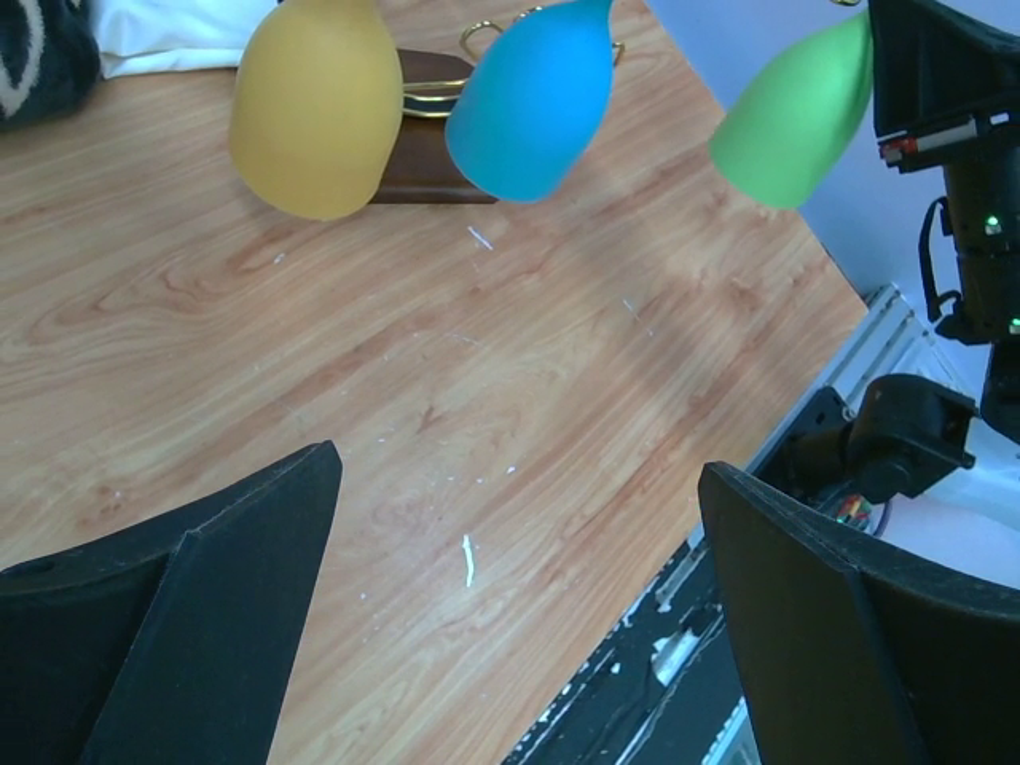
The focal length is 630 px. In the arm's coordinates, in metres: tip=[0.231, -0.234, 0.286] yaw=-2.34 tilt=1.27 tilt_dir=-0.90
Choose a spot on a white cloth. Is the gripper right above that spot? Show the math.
White cloth: at (144, 35)
Where the gripper would land: (336, 560)
Offset right in the image ≈ -0.172 m
Offset up in the image ≈ 0.316 m
Image right, in the arm's axes = (cos(yaw), sin(yaw)) = (cos(-2.34), sin(-2.34)) = (-0.696, -0.718)
Image up, in the arm's axes = (-sin(yaw), cos(yaw)) = (0.718, -0.696)
Move = offset right * image right + offset up * image up = -0.172 * (-0.696, -0.718) + 0.316 * (0.718, -0.696) = (0.347, -0.096) m
Target = tip + move = (0.231, -0.234) + (0.347, -0.096) = (0.578, -0.330) m
Length of the move = sqrt(0.347^2 + (-0.096)^2) = 0.360 m
Lined up (within 0.02 m)? 0.360 >= 0.02, so no
